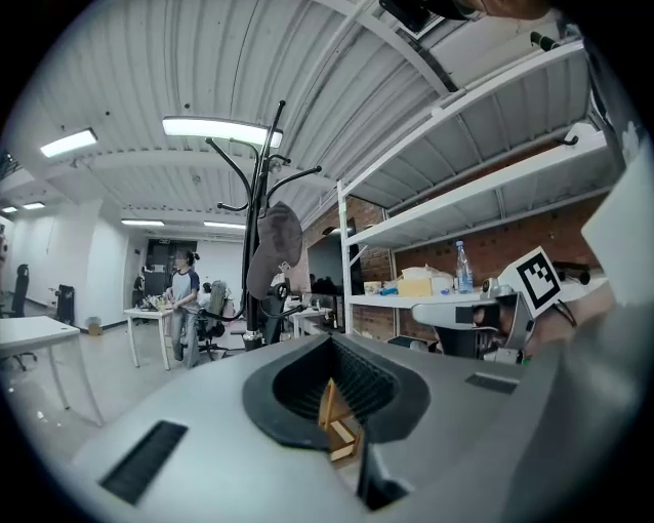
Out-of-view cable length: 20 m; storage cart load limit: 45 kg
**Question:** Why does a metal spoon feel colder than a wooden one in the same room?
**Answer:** Metal conducts heat away from your hand faster than wood does.

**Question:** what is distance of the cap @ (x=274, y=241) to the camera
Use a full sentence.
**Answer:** In camera coordinates, the cap @ (x=274, y=241) has a depth of 1.2 ft.

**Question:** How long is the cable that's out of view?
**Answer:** 20 m

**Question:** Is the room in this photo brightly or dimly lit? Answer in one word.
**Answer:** Brightly

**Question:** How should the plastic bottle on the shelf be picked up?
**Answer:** Gently, keeping it upright

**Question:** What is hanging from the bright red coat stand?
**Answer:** The coat stand is black, not red, and a dark grey cap-like item hangs from it.

